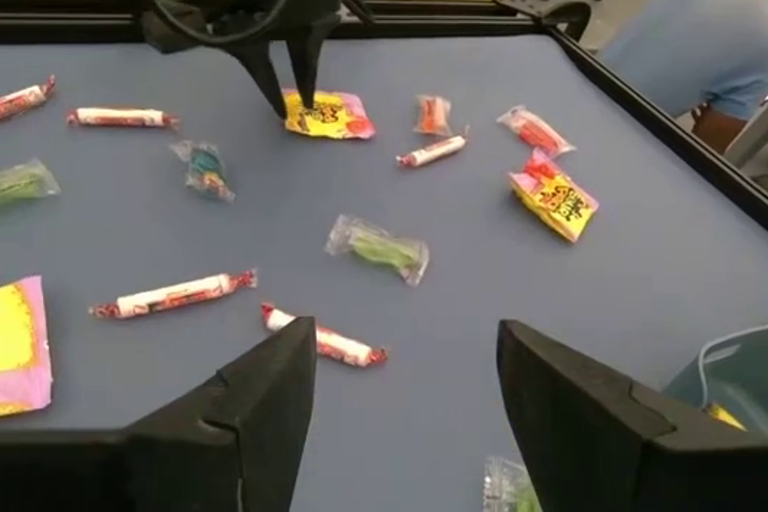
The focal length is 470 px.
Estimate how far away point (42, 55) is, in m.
0.409
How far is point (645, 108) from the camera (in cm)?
53.2
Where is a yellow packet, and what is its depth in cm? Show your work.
Location: (548, 193)
Edge pixels: (524, 169), (584, 224)
Size in pixels = √((584 − 524)² + (224 − 169)²) = 81 px
True size ≈ 6.9 cm
Depth = focal length × true size / size in pixels = 470 × 6.9 / 81 = 40.0 cm
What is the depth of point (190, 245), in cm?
30.8
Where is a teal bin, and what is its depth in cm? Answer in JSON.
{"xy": [757, 370], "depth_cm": 29.0}
